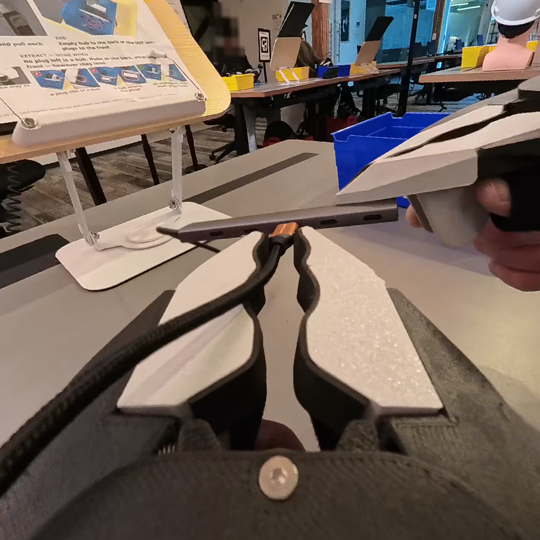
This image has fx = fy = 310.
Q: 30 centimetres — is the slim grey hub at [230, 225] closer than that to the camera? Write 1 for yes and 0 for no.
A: 1
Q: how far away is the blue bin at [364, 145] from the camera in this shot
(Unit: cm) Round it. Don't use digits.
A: Forty-five centimetres
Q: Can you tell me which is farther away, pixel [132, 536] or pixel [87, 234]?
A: Pixel [87, 234]
